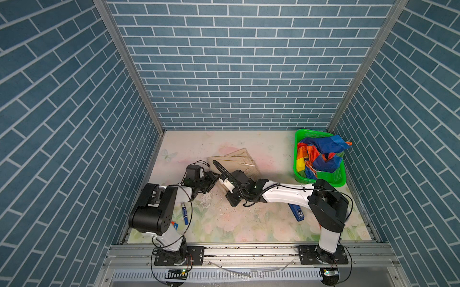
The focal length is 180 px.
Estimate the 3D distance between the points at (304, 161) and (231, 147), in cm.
45.6
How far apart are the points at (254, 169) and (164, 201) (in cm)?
58.6
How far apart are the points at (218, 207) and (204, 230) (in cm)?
12.5
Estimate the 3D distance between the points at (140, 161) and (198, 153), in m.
0.331
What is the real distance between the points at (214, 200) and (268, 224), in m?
0.290
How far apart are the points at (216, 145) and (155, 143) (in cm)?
43.9
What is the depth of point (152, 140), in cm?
117.2
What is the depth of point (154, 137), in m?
1.209
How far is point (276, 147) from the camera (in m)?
1.154
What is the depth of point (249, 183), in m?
0.689
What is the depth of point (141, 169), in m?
1.033
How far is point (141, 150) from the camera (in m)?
1.024
